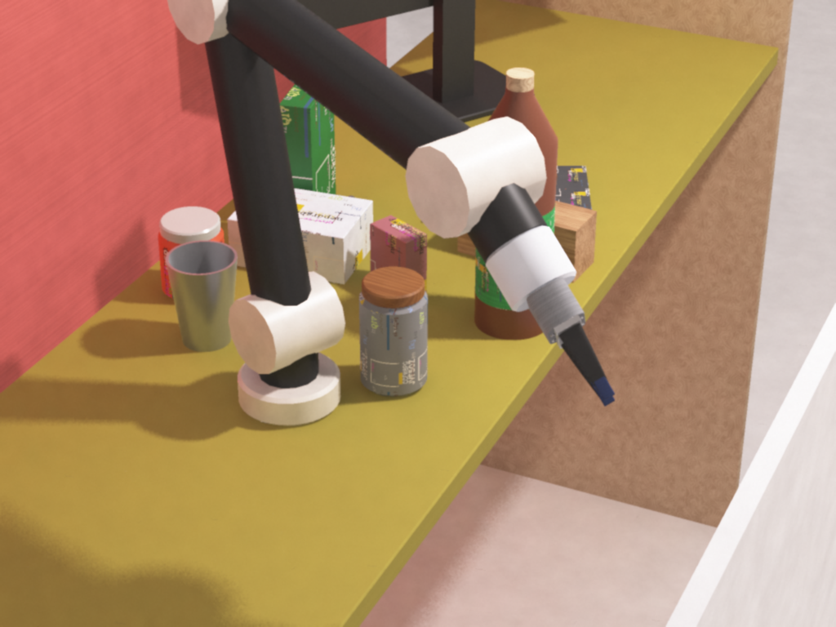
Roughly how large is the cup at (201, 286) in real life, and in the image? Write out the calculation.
Physical span ≈ 12.5 cm
Endpoints: (201, 241), (201, 351)
Span in the image = 351 - 241 = 110 px
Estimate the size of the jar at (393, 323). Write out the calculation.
Physical span ≈ 14.0 cm
Endpoints: (393, 267), (393, 396)
Span in the image = 396 - 267 = 129 px
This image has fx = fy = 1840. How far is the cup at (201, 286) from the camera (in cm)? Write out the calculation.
Depth = focal length * physical span / span in the image = 1840 * 12.5 / 110 = 209.1 cm
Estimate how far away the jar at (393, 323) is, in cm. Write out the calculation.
Depth = focal length * physical span / span in the image = 1840 * 14.0 / 129 = 199.7 cm
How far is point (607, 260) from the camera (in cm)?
226.4
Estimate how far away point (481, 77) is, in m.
2.719
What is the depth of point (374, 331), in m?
1.959
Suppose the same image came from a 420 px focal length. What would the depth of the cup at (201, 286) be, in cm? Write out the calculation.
Depth = focal length * physical span / span in the image = 420 * 12.5 / 110 = 47.7 cm
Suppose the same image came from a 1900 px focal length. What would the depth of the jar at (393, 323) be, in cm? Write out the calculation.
Depth = focal length * physical span / span in the image = 1900 * 14.0 / 129 = 206.2 cm
